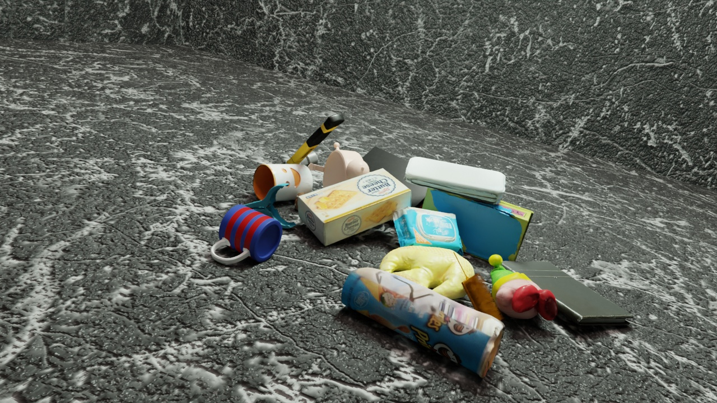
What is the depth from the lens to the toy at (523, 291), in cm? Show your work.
Edges: (488, 260), (557, 309)
Physical size across the line of sight ≈ 14.6 cm
Size in pixels = √((557 - 488)² + (309 - 260)²) = 85 px
Focal length ≈ 510 px
Depth = focal length × physical size / size in pixels = 510 × 14.6 / 85 = 87.6 cm
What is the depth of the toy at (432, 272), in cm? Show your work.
Edges: (382, 259), (465, 294)
Physical size across the line of sight ≈ 16.0 cm
Size in pixels = √((465 - 382)² + (294 - 259)²) = 90 px
Depth = focal length × physical size / size in pixels = 510 × 16.0 / 90 = 90.7 cm
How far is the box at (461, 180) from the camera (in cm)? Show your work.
Edges: (406, 165), (505, 189)
Physical size across the line of sight ≈ 21.3 cm
Size in pixels = √((505 - 406)² + (189 - 165)²) = 102 px
Depth = focal length × physical size / size in pixels = 510 × 21.3 / 102 = 106.5 cm
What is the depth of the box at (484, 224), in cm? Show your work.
Edges: (422, 205), (523, 239)
Physical size across the line of sight ≈ 22.7 cm
Size in pixels = √((523 - 422)² + (239 - 205)²) = 107 px
Depth = focal length × physical size / size in pixels = 510 × 22.7 / 107 = 108.2 cm
